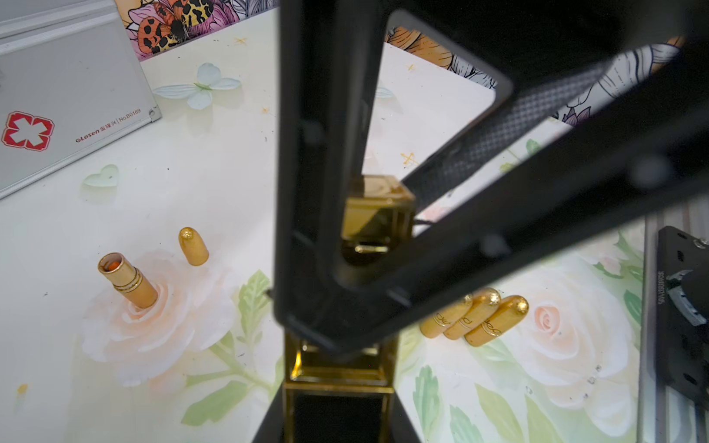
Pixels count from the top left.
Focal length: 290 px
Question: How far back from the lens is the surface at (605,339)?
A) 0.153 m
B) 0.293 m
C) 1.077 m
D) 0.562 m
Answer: B

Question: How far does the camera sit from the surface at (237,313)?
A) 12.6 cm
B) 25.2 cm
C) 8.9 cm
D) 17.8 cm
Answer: B

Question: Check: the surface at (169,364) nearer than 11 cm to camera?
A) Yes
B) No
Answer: B

